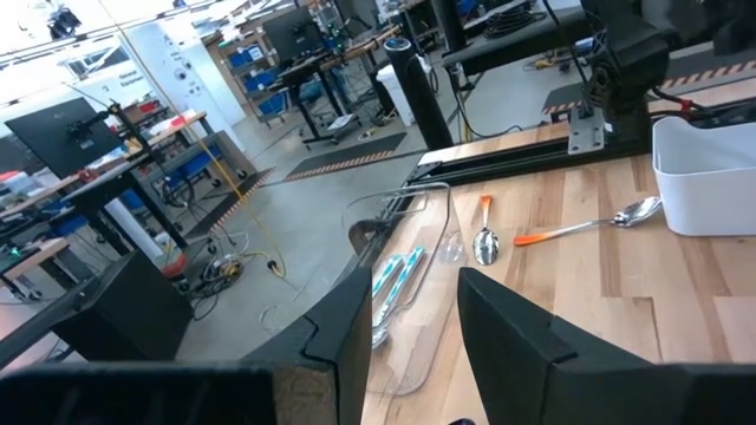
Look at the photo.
Tell me how much farther the gripper must advance to line up with the spoon at (639, 211). [centimetres]

32.3 cm.

Which direction and how far sideways to align the fingertips with the spoon at (639, 211)? [centimetres]

For the spoon at (639, 211): 29.0 cm right.

